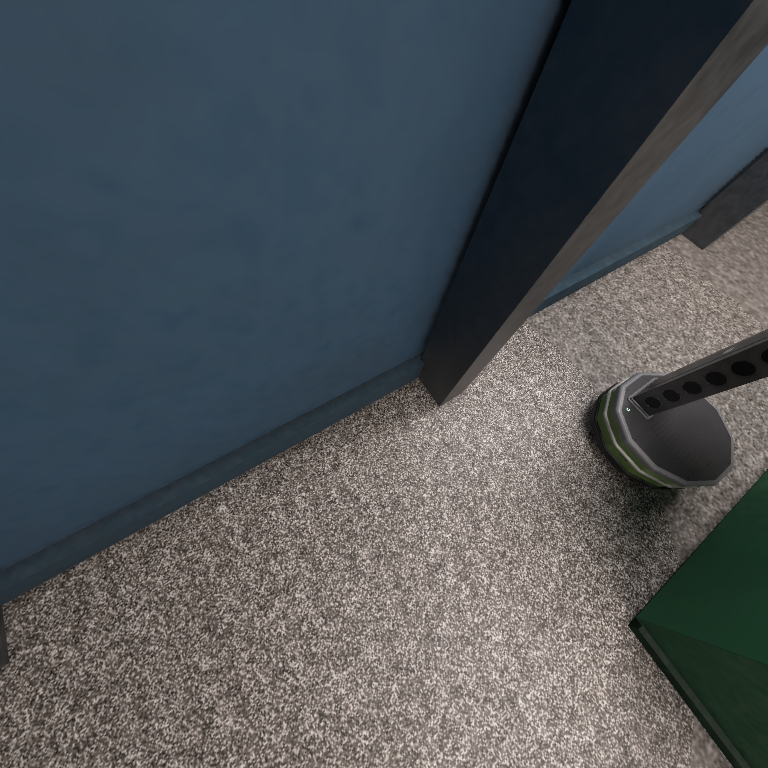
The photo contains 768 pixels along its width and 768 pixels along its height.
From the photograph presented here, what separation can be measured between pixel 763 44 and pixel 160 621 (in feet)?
7.60

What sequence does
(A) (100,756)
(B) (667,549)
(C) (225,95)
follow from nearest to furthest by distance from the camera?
(C) (225,95) < (A) (100,756) < (B) (667,549)

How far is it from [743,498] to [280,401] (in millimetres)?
2526

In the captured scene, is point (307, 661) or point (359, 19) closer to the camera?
point (359, 19)

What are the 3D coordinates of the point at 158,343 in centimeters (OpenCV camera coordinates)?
(-50.9, -9.1, 66.9)

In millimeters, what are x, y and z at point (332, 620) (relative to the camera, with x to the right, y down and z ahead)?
(-227, 1043, 1307)

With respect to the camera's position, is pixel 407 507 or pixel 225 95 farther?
pixel 407 507

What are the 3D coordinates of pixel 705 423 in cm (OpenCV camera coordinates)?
(172.0, 21.1, 158.6)

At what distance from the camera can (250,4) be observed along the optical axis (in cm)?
34.8

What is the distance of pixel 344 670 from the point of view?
1243 millimetres

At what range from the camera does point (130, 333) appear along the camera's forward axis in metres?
0.61

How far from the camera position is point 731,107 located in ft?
4.16

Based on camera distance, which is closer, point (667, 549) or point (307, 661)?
point (307, 661)

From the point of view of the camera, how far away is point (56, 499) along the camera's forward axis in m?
0.95

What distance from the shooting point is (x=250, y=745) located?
1130 millimetres

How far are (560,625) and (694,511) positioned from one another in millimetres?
1035

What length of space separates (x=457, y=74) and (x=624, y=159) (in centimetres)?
34.5

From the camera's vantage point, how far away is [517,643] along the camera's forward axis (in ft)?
4.38

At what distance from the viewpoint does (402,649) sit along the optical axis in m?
1.29

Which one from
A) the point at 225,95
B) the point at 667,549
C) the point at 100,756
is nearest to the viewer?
the point at 225,95

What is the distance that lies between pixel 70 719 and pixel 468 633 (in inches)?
62.21

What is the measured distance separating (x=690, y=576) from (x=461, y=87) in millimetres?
2129

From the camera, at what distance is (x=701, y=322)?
88.22 inches
